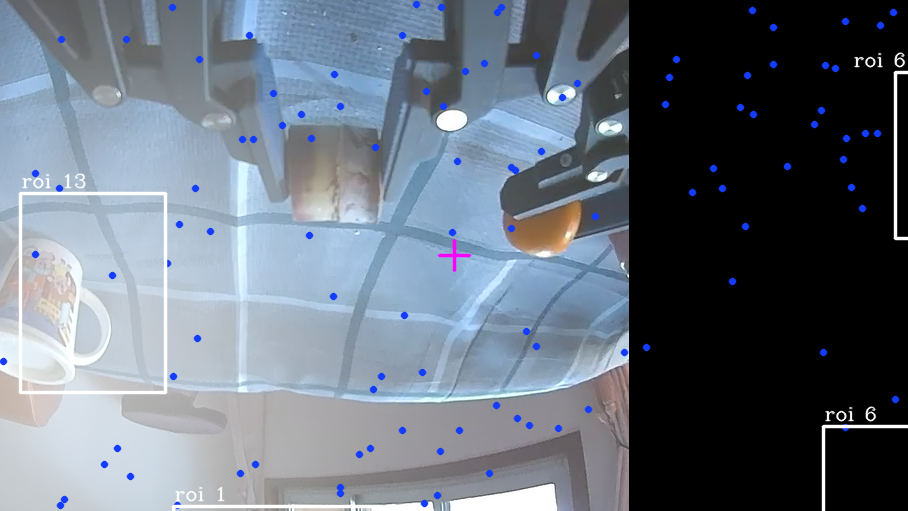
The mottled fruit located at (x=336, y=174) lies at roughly 0.109 m from the camera.
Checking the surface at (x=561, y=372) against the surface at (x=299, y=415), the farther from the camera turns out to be the surface at (x=299, y=415).
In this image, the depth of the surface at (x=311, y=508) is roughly 1.836 m.
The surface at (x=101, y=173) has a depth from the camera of 0.201 m.
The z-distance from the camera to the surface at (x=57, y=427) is 1.653 m.
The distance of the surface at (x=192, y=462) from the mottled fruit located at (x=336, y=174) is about 2.564 m.
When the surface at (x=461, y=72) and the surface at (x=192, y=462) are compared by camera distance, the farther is the surface at (x=192, y=462).
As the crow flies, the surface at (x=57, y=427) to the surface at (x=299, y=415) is 1.536 m.
